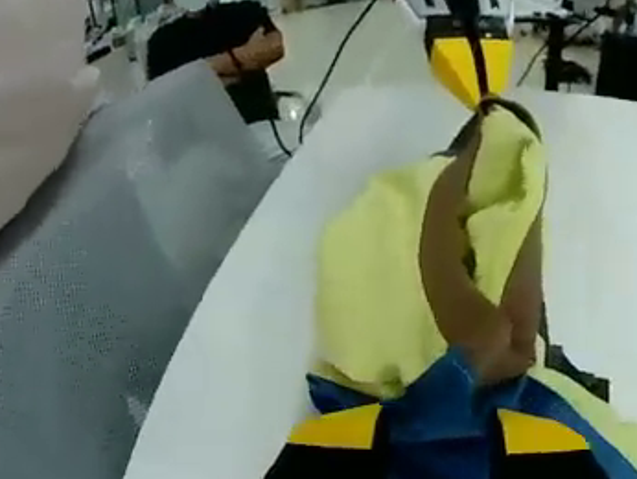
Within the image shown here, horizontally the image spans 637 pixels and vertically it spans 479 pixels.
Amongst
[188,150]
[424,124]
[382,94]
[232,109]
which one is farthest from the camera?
[382,94]

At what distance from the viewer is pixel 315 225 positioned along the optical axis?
363mm

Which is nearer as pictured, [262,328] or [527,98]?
[262,328]

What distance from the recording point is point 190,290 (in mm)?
340

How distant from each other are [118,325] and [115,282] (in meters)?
0.03

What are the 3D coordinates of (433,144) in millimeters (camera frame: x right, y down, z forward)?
(133, -113, 437)

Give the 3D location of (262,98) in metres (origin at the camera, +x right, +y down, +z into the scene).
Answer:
(-0.197, -0.439, 1.182)

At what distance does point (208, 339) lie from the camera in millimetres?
286

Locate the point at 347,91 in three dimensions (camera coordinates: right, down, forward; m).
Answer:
(0.039, -0.249, 0.625)

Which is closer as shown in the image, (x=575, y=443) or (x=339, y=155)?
(x=575, y=443)

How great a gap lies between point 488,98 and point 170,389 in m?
0.28

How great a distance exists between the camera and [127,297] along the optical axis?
0.979 ft

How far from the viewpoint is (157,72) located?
1.17m

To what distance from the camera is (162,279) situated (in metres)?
0.33

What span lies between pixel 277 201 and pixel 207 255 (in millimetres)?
94

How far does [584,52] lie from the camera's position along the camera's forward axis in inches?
117.40

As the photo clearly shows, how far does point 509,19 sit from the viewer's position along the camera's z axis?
7.82 inches

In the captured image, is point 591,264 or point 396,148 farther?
point 396,148

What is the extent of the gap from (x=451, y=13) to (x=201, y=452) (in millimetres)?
321

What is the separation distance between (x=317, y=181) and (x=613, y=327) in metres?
0.32

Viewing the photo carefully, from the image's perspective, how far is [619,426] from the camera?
0.15 m

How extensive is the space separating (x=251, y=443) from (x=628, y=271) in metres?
0.31

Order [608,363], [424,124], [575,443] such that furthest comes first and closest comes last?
1. [424,124]
2. [608,363]
3. [575,443]
